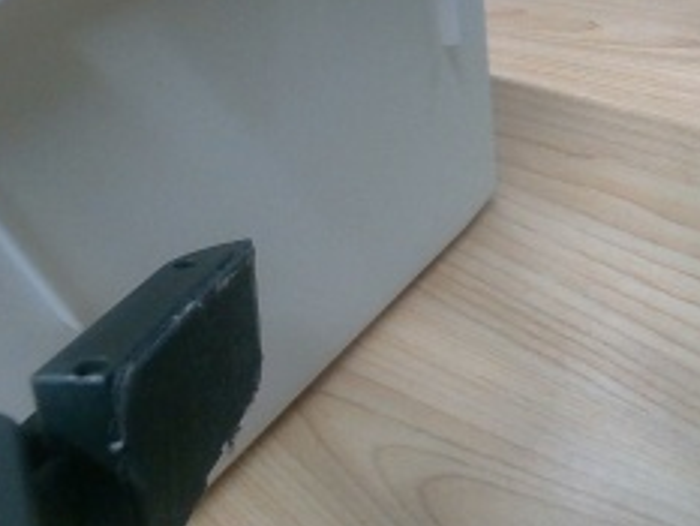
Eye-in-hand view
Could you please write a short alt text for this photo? A dark gripper finger in front of a pale, smooth-sided object on a wood-grain surface.
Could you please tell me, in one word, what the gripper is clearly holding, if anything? Nothing
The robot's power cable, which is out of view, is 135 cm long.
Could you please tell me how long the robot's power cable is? The robot's power cable is 135 cm long.
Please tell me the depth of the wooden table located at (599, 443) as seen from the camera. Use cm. 14.7 cm
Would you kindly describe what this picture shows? It is a slightly blurry close-up of a dark, worn gripper finger by a large off-white object with a smooth surface, resting on light wood-grain.
